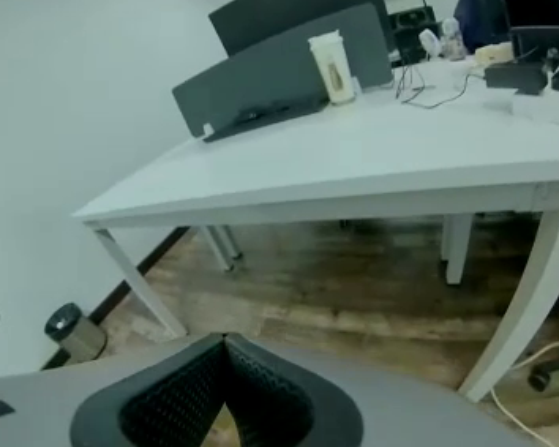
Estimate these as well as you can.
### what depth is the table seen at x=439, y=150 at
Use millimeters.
256 millimeters.

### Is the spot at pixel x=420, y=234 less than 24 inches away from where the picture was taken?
No.

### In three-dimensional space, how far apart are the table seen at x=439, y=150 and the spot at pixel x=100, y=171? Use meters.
1.719 meters.

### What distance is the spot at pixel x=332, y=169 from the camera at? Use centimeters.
29.9 centimeters.

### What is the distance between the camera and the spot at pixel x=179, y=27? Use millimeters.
1907 millimeters.

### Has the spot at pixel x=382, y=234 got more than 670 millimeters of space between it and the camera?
Yes.

